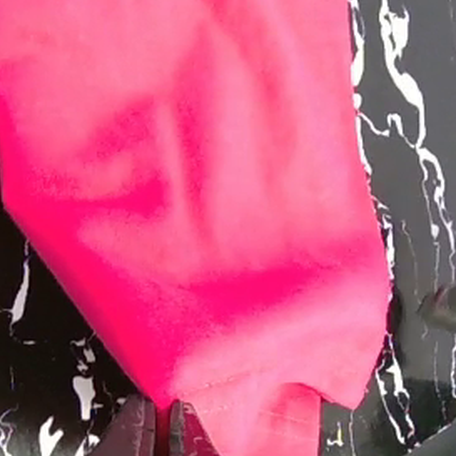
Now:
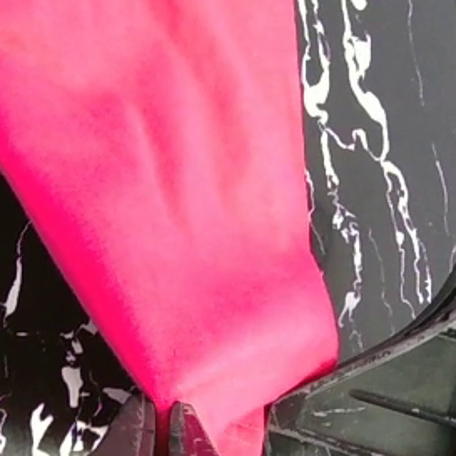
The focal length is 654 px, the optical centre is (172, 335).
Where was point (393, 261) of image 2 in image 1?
[427, 255]
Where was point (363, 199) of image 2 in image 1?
[397, 190]
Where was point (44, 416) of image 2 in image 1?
[53, 430]
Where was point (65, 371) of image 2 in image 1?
[77, 381]
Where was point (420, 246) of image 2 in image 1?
[455, 239]
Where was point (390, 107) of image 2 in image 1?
[427, 89]
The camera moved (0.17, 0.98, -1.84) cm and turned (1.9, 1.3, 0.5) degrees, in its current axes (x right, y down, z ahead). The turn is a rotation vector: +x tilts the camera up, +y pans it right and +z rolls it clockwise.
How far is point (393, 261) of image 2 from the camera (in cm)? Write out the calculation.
Same point in image 1: (427, 255)
Lens distortion: small
Corrected for the turn = (427, 255) rotated by (-1.9, -1.3, -0.5) degrees = (409, 275)
Shift in x = 409 - 393 = 16 px
Pixels from centre = 409 - 172 = 237 px
Depth = (focal length * move right - pixels from centre * move ahead) / shift = (654 * 0.17 - 237 * (-1.84)) / 16 = (111.18 - (-436.08)) / 16 = 547.26 / 16 = 34.2 cm
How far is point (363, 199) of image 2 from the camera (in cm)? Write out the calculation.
Same point in image 1: (397, 190)
Lens distortion: small
Corrected for the turn = (397, 190) rotated by (-1.9, -1.3, -0.5) degrees = (378, 212)
Shift in x = 378 - 363 = 15 px
Pixels from centre = 378 - 172 = 206 px
Depth = (focal length * move right - pixels from centre * move ahead) / shift = (654 * 0.17 - 206 * (-1.84)) / 15 = (111.18 - (-379.04)) / 15 = 490.22 / 15 = 32.7 cm
